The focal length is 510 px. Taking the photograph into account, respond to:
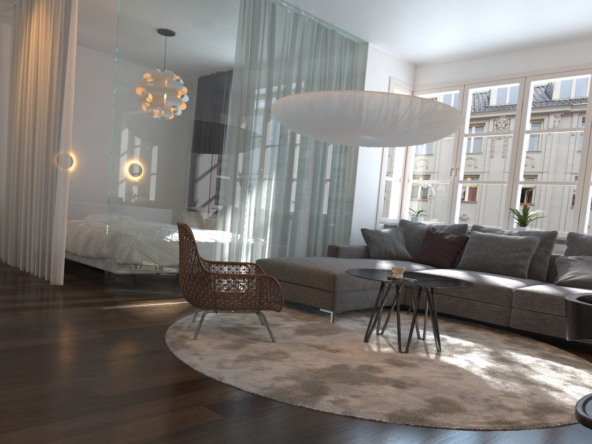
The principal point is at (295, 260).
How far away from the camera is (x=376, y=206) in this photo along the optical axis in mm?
6110

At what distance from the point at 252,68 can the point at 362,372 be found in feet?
9.99

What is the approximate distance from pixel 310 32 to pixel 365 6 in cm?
60

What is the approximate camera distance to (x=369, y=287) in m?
4.27

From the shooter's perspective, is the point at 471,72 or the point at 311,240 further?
the point at 471,72

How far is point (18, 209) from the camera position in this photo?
5245mm

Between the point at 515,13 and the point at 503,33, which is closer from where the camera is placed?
the point at 515,13

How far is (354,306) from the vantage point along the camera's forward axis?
4.17 metres

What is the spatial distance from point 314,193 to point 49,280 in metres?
2.67

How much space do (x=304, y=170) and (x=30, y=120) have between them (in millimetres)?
2716

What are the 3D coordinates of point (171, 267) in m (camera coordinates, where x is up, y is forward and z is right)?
(-0.06, 4.25, -1.03)

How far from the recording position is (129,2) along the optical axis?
373 cm

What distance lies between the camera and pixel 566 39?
509cm

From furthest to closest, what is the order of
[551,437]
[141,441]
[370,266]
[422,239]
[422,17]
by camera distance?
[422,239]
[422,17]
[370,266]
[551,437]
[141,441]

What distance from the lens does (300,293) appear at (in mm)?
4237

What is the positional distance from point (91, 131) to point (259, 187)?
3.37 metres

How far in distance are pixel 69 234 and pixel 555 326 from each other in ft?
14.7

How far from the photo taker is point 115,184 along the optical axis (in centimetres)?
382

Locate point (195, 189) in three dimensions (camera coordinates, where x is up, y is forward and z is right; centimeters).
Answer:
(60, 432, -85)

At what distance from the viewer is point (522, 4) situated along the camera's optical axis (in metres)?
4.40

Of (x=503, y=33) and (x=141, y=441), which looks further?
(x=503, y=33)

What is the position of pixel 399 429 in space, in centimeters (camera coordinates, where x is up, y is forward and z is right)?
(-68, 206, 42)

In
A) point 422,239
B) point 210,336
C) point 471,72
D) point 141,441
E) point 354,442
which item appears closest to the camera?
point 141,441
